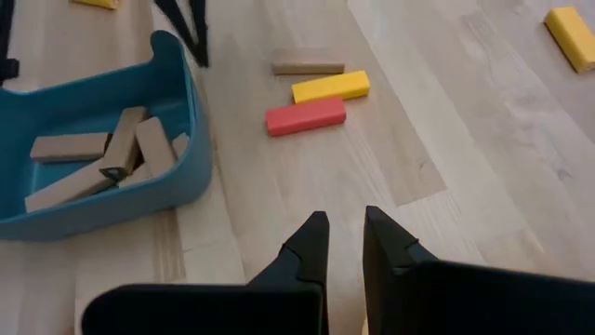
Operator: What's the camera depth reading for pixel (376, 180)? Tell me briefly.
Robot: Estimated at 26.9 centimetres.
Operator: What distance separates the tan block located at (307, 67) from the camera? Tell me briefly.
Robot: Somewhere near 31.5 centimetres.
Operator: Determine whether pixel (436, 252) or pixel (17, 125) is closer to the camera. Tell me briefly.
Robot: Pretty sure it's pixel (436, 252).
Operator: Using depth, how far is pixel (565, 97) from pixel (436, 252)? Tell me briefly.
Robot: About 20.7 centimetres.
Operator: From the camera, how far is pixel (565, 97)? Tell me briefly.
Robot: About 28.9 centimetres from the camera.
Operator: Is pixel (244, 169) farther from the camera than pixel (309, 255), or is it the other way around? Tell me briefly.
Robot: Pixel (244, 169) is further.
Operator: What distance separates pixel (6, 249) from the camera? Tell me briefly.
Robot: About 26.7 centimetres from the camera.
